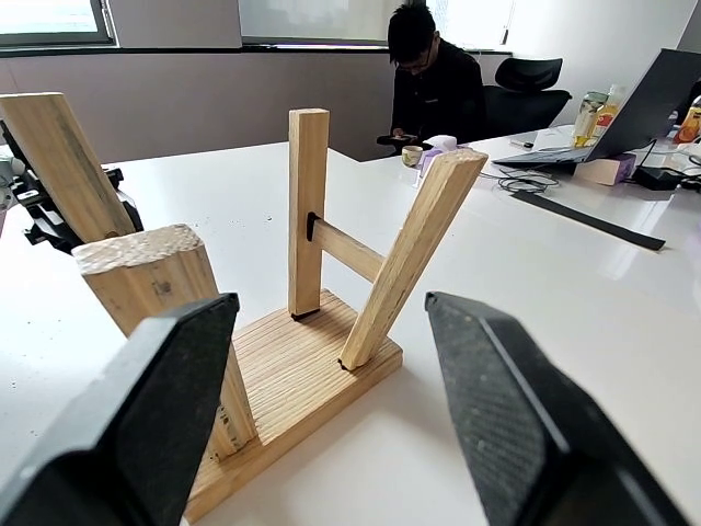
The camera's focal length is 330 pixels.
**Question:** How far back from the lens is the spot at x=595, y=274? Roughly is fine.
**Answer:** The camera is 50 centimetres from the spot at x=595, y=274.

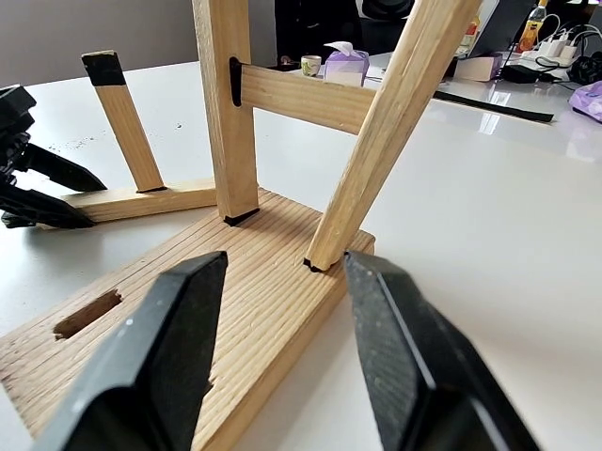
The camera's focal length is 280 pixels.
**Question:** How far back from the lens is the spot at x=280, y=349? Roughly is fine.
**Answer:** The camera is 15 centimetres from the spot at x=280, y=349.

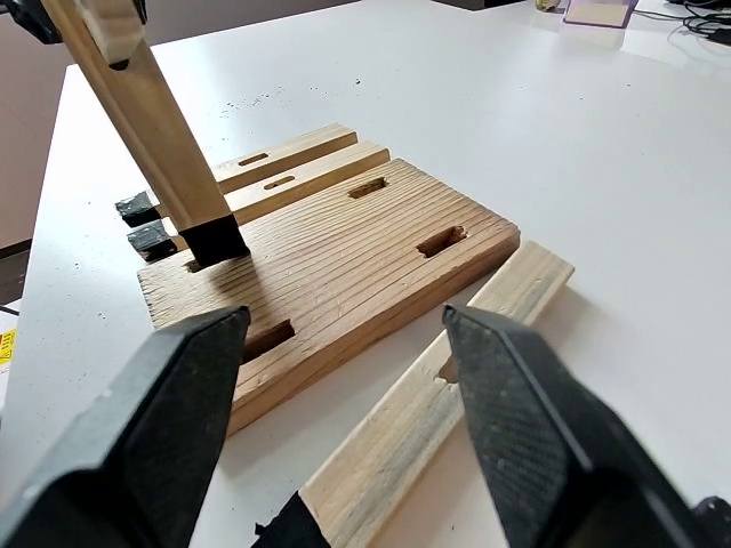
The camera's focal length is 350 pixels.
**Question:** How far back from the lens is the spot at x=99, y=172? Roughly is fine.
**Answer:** The camera is 38 centimetres from the spot at x=99, y=172.

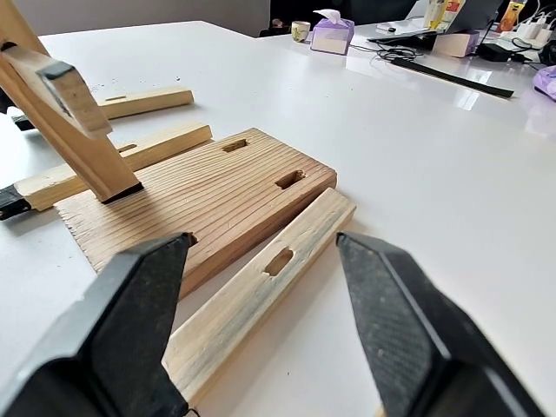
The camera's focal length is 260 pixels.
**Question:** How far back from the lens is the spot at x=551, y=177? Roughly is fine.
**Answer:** The camera is 29 centimetres from the spot at x=551, y=177.

